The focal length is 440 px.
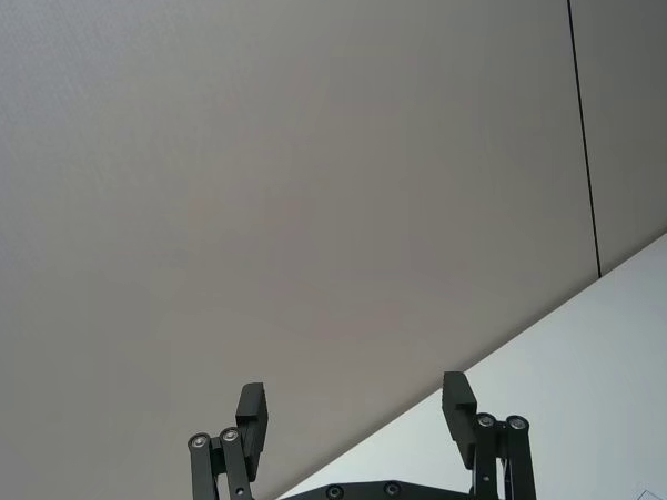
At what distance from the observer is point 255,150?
31.9cm

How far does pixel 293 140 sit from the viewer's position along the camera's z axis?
0.33 m

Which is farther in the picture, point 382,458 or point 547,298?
point 547,298

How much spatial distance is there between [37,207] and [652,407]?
0.46 meters

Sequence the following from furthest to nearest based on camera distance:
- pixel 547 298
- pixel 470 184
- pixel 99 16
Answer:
pixel 547 298 > pixel 470 184 > pixel 99 16

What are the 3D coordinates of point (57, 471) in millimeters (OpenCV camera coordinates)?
(-191, 153, 295)

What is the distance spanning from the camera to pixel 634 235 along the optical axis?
578mm

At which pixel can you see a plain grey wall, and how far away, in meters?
(252,175), 0.321 meters

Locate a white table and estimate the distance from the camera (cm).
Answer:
(607,368), 38.1 cm

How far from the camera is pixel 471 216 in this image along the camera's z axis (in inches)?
17.13

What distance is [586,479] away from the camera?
0.978 feet

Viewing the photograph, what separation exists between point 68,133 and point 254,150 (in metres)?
0.12

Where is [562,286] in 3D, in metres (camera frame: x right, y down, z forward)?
(0.283, 0.045, 0.541)

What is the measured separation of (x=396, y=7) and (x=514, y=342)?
0.33 m

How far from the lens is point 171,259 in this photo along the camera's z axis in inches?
12.01

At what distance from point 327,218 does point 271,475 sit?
9.07 inches

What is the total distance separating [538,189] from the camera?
480 mm

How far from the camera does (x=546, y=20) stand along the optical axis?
1.418 feet

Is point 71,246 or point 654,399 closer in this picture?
point 71,246
